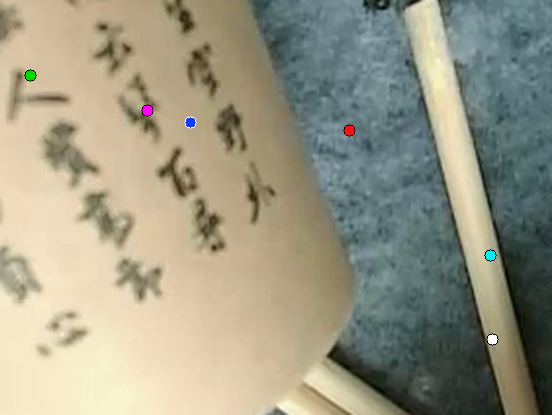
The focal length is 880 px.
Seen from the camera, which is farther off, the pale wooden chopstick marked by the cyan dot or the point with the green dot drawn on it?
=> pale wooden chopstick marked by the cyan dot
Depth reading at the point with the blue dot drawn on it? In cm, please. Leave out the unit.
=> 8.7
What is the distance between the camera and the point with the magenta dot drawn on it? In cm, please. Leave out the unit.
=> 8.4
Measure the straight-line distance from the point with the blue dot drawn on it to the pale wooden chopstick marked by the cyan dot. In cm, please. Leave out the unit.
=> 6.9
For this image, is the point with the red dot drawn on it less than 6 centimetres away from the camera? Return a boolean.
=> False
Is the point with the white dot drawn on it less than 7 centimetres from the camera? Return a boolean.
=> False
